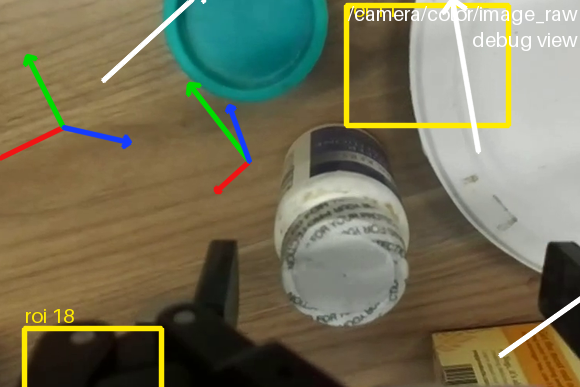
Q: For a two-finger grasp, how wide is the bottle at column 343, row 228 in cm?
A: 4.3
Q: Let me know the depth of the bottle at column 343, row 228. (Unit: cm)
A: 16.9
